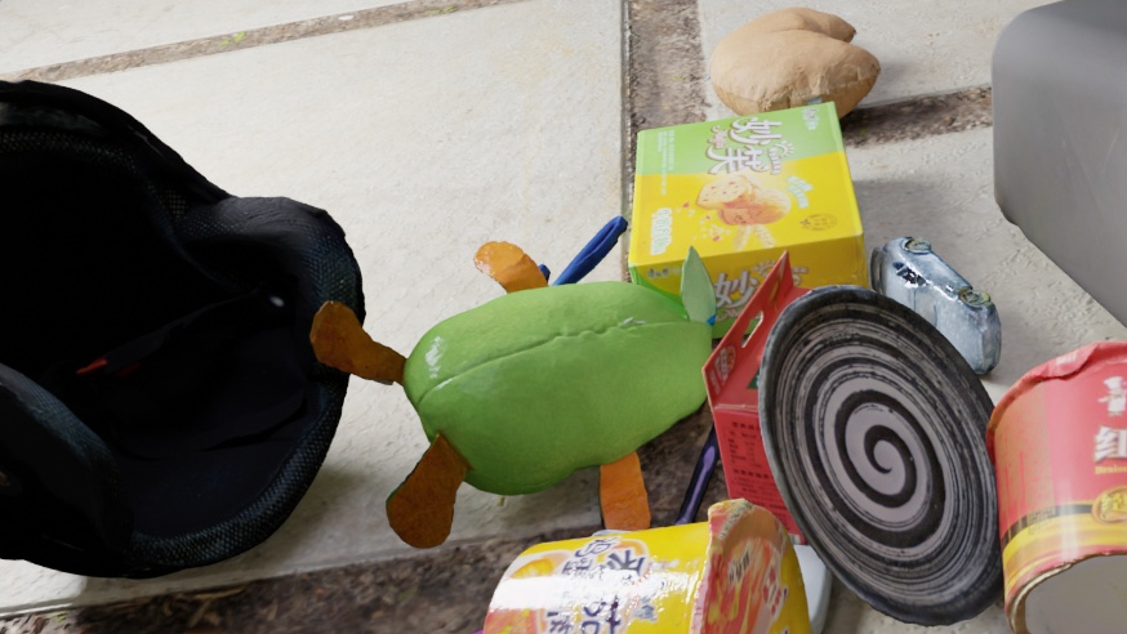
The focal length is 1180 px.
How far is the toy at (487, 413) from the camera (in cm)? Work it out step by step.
Opposite edges: (311, 347), (712, 347)
Physical size ≈ 23.9 cm
Size in the image = 712 − 311 = 401 px
Distance from the camera = focal length × physical size / size in the image = 1180 × 23.9 / 401 = 70.3 cm
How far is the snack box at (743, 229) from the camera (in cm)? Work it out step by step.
Opposite edges: (629, 219), (861, 219)
Physical size ≈ 16.8 cm
Size in the image = 861 − 629 = 232 px
Distance from the camera = focal length × physical size / size in the image = 1180 × 16.8 / 232 = 85.4 cm
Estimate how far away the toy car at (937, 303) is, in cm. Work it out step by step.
Opposite edges: (872, 251), (999, 356)
Physical size ≈ 10.5 cm
Size in the image = √((999 − 872)² + (356 − 251)²) = 165 px
Distance from the camera = focal length × physical size / size in the image = 1180 × 10.5 / 165 = 75.1 cm
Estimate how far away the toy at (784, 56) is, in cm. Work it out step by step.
Opposite edges: (709, 62), (880, 65)
Physical size ≈ 15.4 cm
Size in the image = √((880 − 709)² + (65 − 62)²) = 171 px
Distance from the camera = focal length × physical size / size in the image = 1180 × 15.4 / 171 = 106.3 cm
